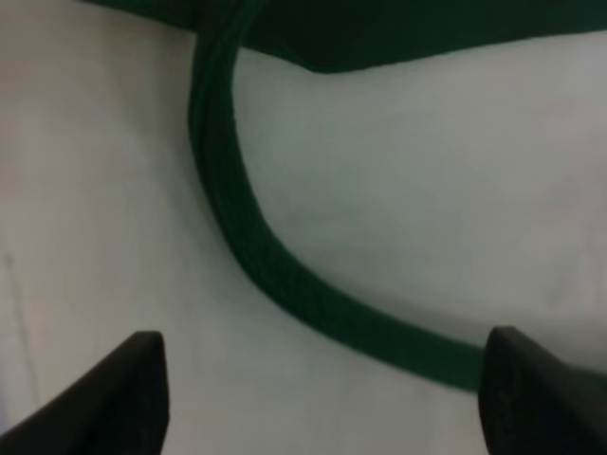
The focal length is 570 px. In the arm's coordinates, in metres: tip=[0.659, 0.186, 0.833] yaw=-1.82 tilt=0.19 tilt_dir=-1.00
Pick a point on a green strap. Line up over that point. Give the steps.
Green strap: at (323, 35)
Going straight down, the gripper lands at: (285, 251)
Gap right in the picture ≈ 0.014 m
Gap up in the picture ≈ 0.074 m
Picture right, in the arm's axes = (cos(yaw), sin(yaw)) = (cos(-1.82), sin(-1.82)) = (-0.247, -0.969)
Picture up, in the arm's axes = (-sin(yaw), cos(yaw)) = (0.969, -0.247)
Move = gap right × picture right + gap up × picture up = 0.014 × (-0.247, -0.969) + 0.074 × (0.969, -0.247) = (0.068, -0.032) m
New position = tip + move = (0.659, 0.186) + (0.068, -0.032) = (0.727, 0.154) m
Distance to move = √(0.068² + (-0.032)²) = 0.075 m
Lined up before the move (within 0.02 m)? 0.075 ≥ 0.02, so no
